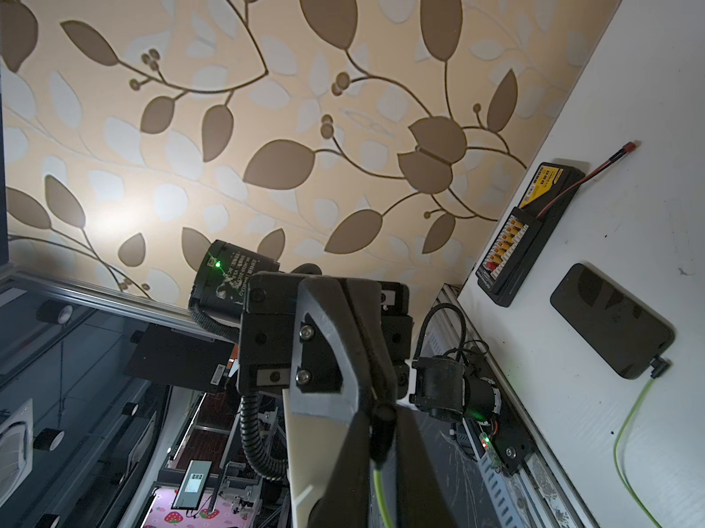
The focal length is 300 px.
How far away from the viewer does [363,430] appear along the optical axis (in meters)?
0.084

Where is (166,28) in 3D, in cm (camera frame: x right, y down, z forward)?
(-31.0, -36.9, 51.7)

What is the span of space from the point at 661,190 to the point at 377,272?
52.1 centimetres

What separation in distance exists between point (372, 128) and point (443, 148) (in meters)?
0.158

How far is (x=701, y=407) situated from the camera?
0.247m

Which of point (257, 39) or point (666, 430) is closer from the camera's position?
point (666, 430)

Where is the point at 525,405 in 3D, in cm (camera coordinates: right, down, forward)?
(26.2, 19.9, 42.7)

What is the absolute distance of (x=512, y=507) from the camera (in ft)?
1.287

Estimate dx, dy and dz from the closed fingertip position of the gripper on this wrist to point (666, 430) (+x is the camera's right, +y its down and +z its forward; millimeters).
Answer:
(299, 104, 171)

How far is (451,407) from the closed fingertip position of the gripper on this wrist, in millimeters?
377

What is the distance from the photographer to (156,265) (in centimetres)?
70.4

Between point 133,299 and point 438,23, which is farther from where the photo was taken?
point 133,299

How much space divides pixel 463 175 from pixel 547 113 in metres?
0.205

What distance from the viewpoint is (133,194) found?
0.635 metres

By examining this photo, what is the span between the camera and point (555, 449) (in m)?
0.367

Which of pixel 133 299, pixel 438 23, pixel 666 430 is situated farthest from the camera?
pixel 133 299

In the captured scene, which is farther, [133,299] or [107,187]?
[133,299]

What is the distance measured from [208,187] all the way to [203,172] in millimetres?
28

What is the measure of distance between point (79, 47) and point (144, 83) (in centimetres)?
9.8

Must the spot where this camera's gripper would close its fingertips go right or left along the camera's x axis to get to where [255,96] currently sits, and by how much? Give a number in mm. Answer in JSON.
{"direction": "left", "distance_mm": 187}

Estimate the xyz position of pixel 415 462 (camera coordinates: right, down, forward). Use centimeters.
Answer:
(1.6, 4.5, 7.1)

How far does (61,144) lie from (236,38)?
37.8 centimetres

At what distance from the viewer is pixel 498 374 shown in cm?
49.2

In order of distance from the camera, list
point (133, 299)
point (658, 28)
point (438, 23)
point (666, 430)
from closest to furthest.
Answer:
1. point (666, 430)
2. point (658, 28)
3. point (438, 23)
4. point (133, 299)

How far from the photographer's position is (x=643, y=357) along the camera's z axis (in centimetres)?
29.5

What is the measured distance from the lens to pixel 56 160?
60.4 centimetres

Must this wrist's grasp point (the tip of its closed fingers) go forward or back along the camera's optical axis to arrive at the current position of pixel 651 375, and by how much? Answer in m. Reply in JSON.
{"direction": "forward", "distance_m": 0.190}
